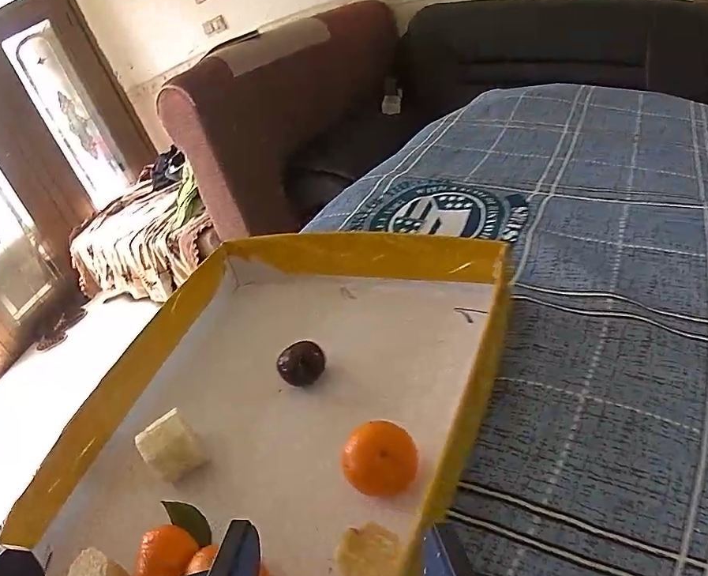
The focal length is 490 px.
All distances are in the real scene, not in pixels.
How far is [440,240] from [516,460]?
0.499 ft

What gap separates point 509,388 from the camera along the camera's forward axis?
0.252m

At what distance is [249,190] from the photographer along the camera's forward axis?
1406 millimetres

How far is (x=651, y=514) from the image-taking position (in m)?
0.169

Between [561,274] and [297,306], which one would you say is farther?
[297,306]

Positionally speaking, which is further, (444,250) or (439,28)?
(439,28)

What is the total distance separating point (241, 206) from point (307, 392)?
1194 millimetres

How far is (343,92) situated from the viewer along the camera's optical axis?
5.170ft

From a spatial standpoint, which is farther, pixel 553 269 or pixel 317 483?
pixel 553 269

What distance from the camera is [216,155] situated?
4.268 ft

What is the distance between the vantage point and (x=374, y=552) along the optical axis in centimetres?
17.8

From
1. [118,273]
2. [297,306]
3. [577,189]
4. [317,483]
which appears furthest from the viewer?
[118,273]

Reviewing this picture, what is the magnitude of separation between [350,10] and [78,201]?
2.147 metres

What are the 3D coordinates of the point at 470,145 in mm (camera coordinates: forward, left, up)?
(531, -130, 167)

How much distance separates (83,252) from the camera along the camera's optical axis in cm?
229.3

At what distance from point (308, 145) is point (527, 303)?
1312mm

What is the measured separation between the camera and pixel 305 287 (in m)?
0.375

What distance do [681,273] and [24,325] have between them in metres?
3.225

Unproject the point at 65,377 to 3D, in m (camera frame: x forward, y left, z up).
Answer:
(2.018, 1.386, -0.360)

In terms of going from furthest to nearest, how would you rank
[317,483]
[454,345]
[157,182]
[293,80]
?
[157,182] → [293,80] → [454,345] → [317,483]

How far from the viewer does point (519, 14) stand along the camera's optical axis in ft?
4.366

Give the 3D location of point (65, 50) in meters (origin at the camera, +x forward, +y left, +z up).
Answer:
(2.539, 1.817, 1.714)

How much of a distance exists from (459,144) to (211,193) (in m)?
1.049
